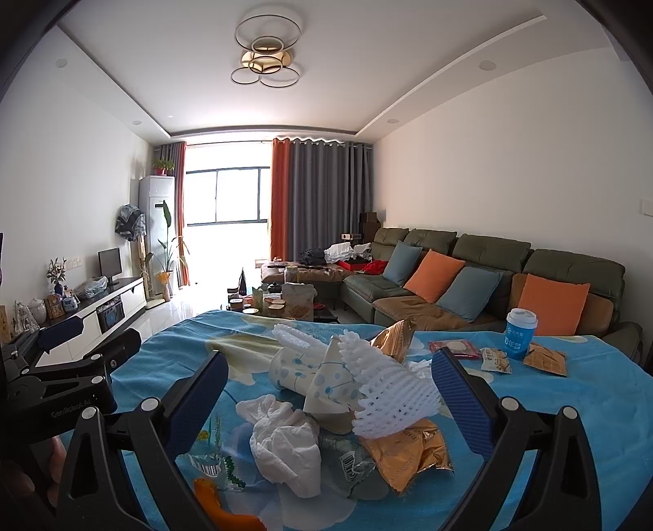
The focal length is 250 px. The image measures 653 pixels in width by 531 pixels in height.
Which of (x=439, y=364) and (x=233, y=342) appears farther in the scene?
(x=233, y=342)

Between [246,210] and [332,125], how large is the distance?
1812 millimetres

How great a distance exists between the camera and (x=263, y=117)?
2.620 meters

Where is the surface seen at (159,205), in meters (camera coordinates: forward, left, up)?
(2.690, 2.267, 1.036)

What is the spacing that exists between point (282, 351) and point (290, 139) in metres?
3.780

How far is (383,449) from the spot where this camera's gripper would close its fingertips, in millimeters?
91

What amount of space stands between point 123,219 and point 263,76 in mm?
2239

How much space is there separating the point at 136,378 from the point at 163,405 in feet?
0.924

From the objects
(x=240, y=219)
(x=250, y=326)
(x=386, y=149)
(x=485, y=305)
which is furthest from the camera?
(x=240, y=219)

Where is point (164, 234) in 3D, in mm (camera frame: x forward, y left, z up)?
(2808, 2208, 650)

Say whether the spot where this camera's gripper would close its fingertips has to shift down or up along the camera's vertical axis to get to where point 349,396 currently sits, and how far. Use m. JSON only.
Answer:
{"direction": "down", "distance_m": 0.058}

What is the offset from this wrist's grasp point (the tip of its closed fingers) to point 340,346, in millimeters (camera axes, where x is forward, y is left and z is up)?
(78, -9, -18)

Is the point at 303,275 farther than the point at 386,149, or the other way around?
the point at 386,149

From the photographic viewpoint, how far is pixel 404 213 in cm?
284.2

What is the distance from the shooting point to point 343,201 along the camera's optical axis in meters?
3.670

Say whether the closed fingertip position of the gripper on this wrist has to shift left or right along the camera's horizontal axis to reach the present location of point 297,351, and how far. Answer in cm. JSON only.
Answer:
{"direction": "left", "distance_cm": 3.3}

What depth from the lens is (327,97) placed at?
83.67 inches

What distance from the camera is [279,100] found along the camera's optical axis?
2.162 m

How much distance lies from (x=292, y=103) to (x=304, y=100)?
0.517 ft

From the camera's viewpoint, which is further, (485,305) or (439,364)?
(485,305)

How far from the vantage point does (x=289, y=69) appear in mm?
1502

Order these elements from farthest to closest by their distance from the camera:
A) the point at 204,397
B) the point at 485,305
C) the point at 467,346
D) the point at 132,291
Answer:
the point at 132,291 > the point at 485,305 > the point at 467,346 > the point at 204,397

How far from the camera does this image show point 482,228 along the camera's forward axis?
5.442 feet

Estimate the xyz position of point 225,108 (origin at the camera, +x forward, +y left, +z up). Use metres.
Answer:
(2.167, 1.172, 1.993)

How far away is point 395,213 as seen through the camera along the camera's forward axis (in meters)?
3.071

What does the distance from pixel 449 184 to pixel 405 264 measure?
87.8cm

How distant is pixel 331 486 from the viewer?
146 millimetres
